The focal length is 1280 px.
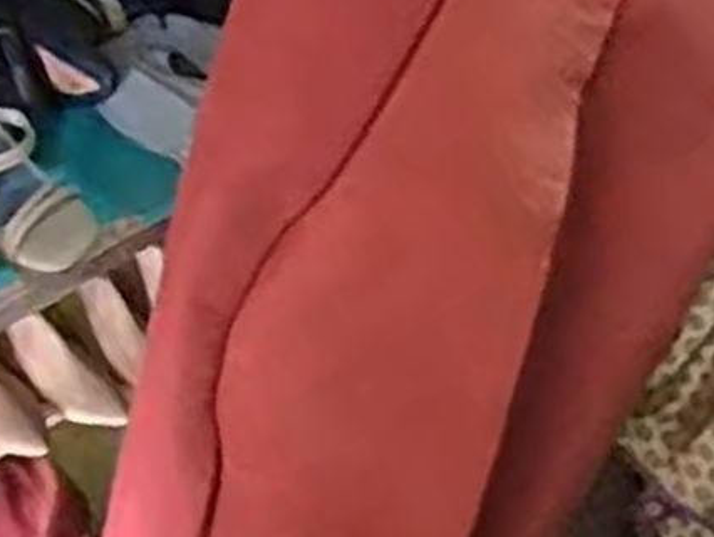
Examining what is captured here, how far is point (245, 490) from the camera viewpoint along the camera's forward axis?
1.22m

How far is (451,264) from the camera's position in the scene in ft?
3.33

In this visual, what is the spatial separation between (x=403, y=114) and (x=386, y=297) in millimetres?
178

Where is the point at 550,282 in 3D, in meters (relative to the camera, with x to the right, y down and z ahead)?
(0.150, 0.011, 1.009)

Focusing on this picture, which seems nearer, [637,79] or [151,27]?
[637,79]

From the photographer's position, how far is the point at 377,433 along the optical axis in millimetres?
1140

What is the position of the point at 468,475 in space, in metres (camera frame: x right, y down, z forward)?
(0.095, 0.178, 1.111)

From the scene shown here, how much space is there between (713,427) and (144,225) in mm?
498

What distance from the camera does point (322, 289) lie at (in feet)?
3.53

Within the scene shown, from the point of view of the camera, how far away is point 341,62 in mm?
947

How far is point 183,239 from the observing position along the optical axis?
1086 mm

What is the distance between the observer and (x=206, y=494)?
1237mm

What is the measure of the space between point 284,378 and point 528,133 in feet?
1.13

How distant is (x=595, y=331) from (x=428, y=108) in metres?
0.23

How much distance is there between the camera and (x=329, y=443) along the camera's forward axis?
45.87 inches

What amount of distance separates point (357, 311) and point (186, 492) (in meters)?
0.30

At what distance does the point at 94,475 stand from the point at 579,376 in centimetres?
56.1

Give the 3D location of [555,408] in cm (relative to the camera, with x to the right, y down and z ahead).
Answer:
(16.2, 11.5, 106.2)

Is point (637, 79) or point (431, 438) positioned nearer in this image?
point (637, 79)

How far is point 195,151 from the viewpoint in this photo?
103.9cm

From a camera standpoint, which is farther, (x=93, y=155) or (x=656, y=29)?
(x=93, y=155)
